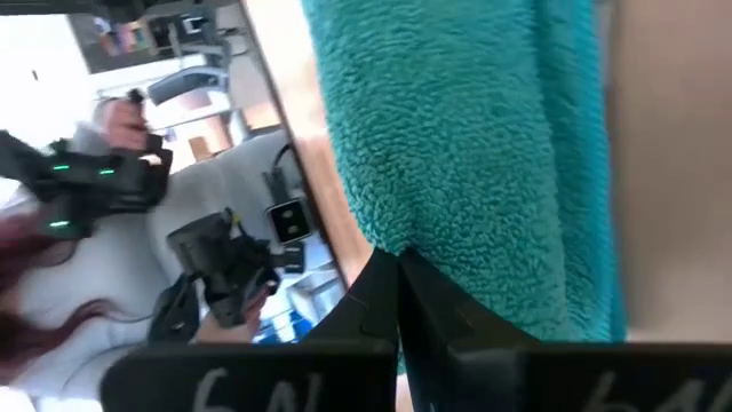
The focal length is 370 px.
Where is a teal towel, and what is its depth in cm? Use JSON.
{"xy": [461, 86], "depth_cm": 9.5}
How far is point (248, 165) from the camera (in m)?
0.434
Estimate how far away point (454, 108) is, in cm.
9.6
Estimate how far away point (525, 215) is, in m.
0.102
